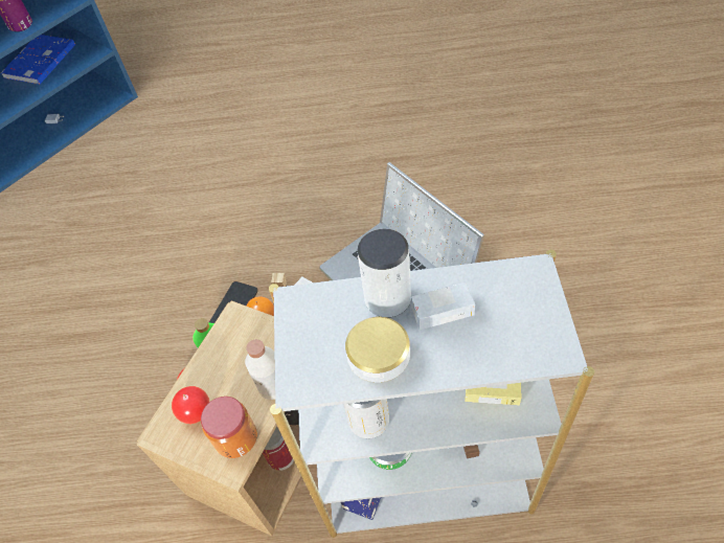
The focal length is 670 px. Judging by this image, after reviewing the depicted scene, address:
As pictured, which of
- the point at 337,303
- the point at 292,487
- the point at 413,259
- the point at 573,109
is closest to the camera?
the point at 337,303

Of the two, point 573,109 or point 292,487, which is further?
point 573,109

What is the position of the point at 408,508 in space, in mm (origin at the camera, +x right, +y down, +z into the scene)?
(96, 492, 1373)

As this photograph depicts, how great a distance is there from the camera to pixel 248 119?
2.14 metres

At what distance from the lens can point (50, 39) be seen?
2133 mm

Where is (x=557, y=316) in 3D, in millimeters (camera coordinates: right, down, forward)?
(267, 62, 913)

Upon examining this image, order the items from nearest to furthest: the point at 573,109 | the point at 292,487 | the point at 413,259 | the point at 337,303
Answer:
the point at 337,303 < the point at 292,487 < the point at 413,259 < the point at 573,109

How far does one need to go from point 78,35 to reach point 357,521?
1.75 metres

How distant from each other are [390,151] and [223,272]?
0.62m

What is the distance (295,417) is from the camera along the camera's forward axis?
1.47 m

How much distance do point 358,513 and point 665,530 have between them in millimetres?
613

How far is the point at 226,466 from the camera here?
3.820 ft

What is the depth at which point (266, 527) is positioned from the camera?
1324 mm

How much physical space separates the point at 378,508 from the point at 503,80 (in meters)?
1.41

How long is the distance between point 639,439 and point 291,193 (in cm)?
111.7

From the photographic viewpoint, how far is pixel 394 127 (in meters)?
2.06

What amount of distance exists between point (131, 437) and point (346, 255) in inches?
27.19

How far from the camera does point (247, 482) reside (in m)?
1.43

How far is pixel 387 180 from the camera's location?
1.72 metres

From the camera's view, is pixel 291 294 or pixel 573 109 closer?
pixel 291 294

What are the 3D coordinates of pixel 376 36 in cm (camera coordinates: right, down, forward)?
(4.9, -81.5, 233.8)

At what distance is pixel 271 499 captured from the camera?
1.41 meters
